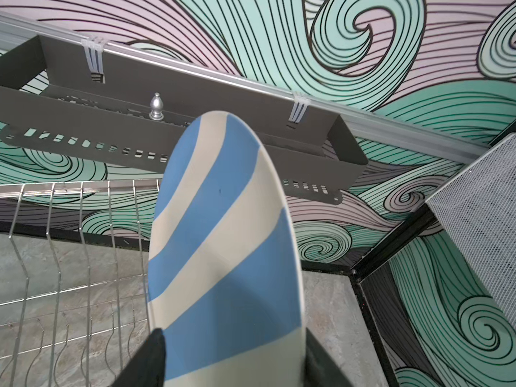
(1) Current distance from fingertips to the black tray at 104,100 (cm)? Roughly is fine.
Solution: 34
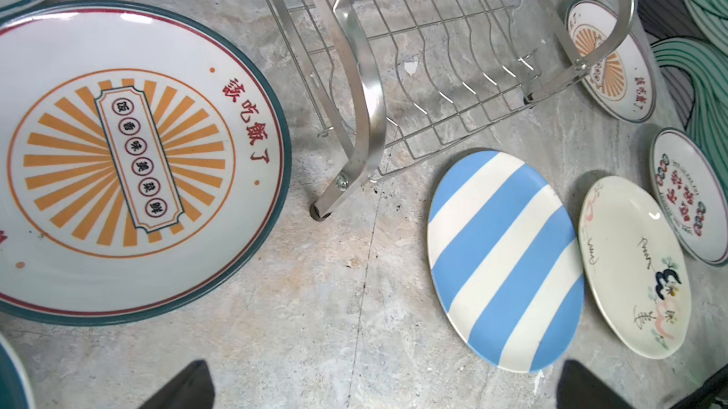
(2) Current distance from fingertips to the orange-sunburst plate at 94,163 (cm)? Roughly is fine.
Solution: 24
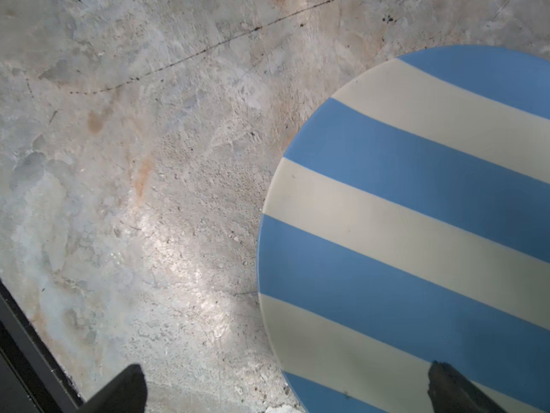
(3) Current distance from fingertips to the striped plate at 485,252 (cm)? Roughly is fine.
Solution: 12
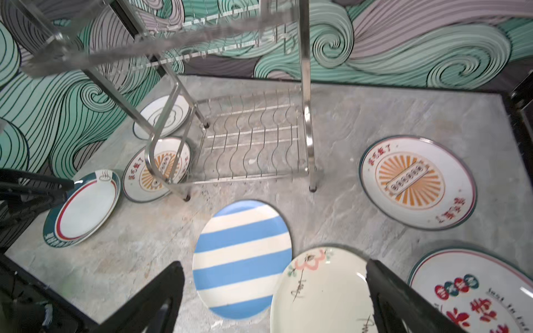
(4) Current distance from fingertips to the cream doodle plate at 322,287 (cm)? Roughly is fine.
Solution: 29
